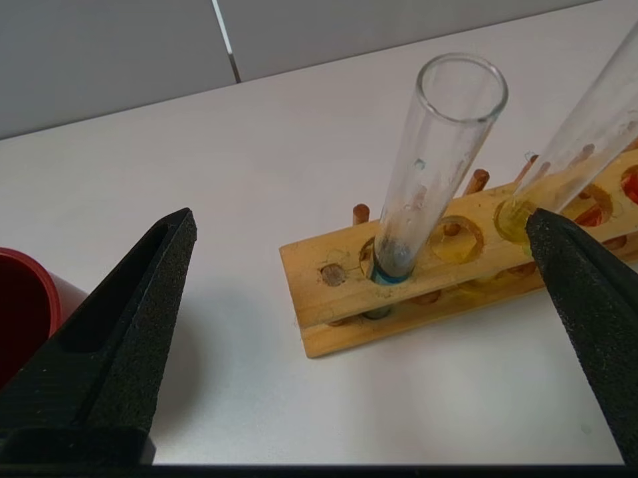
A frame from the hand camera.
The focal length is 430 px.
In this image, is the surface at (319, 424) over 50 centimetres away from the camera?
no

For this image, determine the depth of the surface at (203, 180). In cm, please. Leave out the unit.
30.3

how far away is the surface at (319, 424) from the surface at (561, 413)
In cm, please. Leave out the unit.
13.1

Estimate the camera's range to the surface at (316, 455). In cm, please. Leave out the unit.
22.7

